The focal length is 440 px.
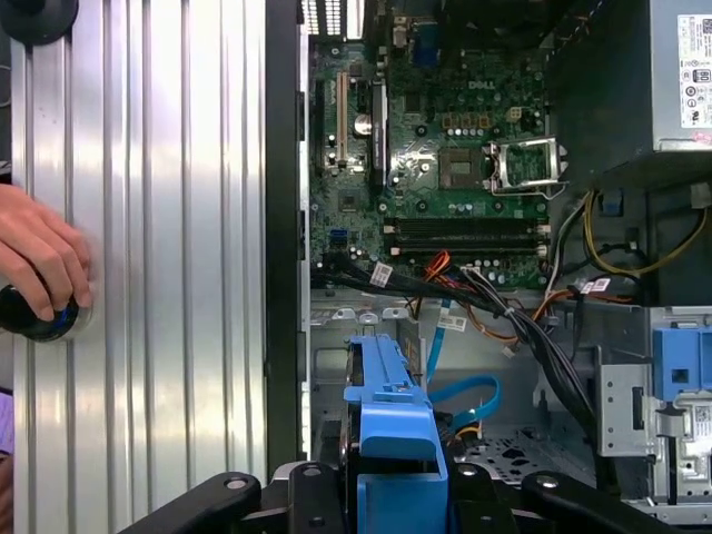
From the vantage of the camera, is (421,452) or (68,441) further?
(68,441)

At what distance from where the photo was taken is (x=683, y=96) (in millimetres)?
299

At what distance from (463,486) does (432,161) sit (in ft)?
1.207

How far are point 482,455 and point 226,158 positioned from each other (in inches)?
15.04

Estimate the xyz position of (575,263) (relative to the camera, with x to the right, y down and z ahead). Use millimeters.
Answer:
(225, -9, 444)

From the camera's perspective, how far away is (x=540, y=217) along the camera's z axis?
0.434 metres

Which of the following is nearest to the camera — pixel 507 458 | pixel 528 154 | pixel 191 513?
pixel 191 513

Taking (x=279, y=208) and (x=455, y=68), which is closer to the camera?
(x=279, y=208)

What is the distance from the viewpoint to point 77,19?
1.473 feet

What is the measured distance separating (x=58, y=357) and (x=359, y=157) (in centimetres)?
36.4

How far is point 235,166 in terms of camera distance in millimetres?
450

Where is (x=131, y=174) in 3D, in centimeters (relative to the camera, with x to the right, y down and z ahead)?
(-22.5, -9.9, 44.6)

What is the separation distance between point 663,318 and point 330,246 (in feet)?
0.892

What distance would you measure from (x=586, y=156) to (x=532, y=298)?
142mm

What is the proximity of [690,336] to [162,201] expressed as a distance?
1.497 feet

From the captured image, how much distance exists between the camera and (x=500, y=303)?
37.0 centimetres

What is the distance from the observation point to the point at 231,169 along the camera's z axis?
450mm

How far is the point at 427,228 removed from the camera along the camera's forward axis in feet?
1.397

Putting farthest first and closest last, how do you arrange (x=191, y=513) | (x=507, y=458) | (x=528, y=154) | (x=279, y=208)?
(x=528, y=154), (x=507, y=458), (x=279, y=208), (x=191, y=513)

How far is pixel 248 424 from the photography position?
0.447 meters

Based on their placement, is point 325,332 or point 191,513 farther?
point 325,332

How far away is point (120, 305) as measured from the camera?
0.445m

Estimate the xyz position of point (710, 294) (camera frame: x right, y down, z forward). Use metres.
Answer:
(0.314, 0.020, 0.384)
